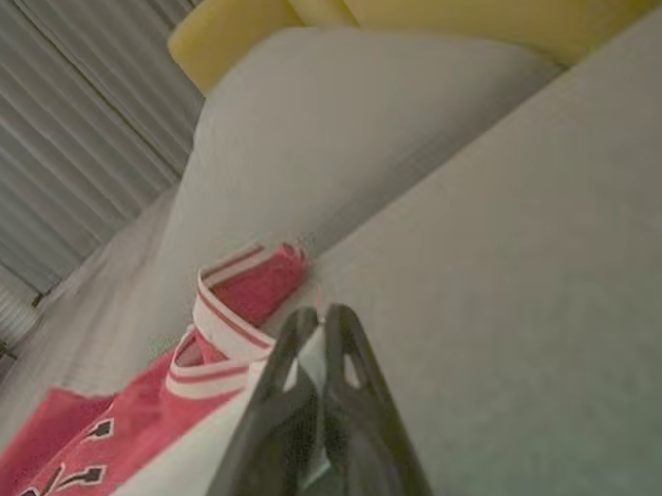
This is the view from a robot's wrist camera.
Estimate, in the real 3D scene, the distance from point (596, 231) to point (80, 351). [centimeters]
Close to 222.1 centimeters.
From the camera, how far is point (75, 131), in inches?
Close to 136.8 inches.
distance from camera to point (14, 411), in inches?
I'd estimate 81.4 inches.
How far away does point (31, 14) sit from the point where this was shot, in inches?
I'd estimate 125.1 inches.
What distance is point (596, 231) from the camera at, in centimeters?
I'd estimate 19.6 centimeters.
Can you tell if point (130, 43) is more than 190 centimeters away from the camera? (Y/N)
Y
